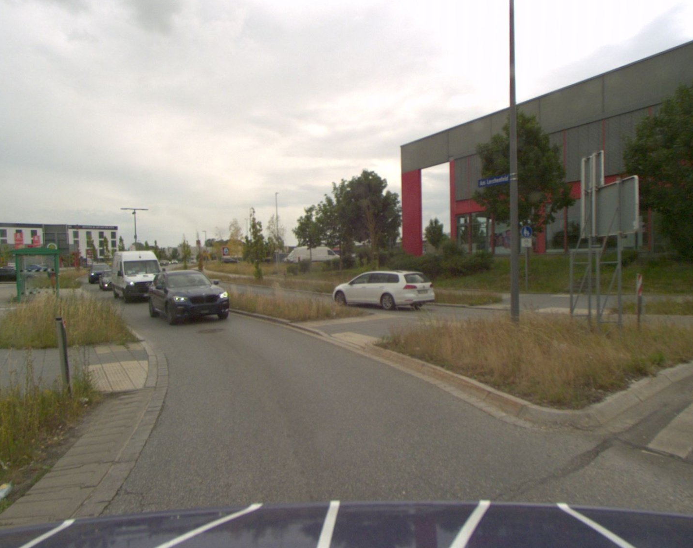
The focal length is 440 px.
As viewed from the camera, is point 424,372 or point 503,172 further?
point 503,172

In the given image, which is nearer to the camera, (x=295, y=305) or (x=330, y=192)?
(x=295, y=305)

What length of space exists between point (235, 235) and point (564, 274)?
46.2 meters

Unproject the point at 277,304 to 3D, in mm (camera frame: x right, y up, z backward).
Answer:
(-2350, -1045, -14865)

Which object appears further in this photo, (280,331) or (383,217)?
(383,217)

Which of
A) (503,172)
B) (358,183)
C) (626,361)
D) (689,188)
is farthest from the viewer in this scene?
(358,183)

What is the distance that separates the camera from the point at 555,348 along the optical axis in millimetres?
7309

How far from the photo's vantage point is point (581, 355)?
22.7ft

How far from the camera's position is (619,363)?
668 centimetres

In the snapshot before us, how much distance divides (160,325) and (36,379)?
6881 mm

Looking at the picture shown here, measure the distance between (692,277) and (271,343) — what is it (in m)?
18.8

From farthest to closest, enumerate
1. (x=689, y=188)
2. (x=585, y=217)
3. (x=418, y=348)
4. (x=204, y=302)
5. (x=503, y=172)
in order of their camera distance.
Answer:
(x=503, y=172), (x=689, y=188), (x=204, y=302), (x=585, y=217), (x=418, y=348)

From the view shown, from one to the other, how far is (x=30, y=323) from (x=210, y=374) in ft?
24.6

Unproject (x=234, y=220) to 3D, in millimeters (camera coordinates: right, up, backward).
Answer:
(-15610, 7313, -61356)

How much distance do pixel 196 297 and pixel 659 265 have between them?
2170cm

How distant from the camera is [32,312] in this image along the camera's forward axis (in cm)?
1416

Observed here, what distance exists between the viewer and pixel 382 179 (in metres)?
34.2

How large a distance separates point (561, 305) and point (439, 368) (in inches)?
496

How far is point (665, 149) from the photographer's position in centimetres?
1770

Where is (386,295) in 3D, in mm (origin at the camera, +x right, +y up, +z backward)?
(1433, -783, -16083)

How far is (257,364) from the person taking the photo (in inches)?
324

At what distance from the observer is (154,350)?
1026cm

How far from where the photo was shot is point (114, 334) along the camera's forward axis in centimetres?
1106
